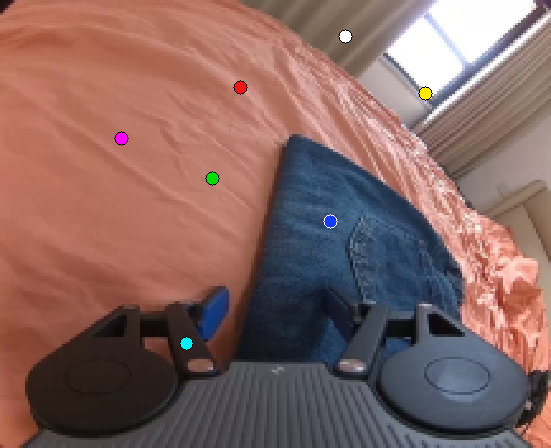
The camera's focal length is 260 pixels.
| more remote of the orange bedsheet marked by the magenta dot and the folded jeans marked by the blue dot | The folded jeans |
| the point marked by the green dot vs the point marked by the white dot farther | The point marked by the white dot |
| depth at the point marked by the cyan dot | 7.0 cm |
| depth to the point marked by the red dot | 26.5 cm |
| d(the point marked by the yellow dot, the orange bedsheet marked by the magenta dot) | 195.9 cm |
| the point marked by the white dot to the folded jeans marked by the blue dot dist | 129.8 cm |
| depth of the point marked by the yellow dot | 143.1 cm |
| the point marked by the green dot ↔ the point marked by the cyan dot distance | 13.9 cm |
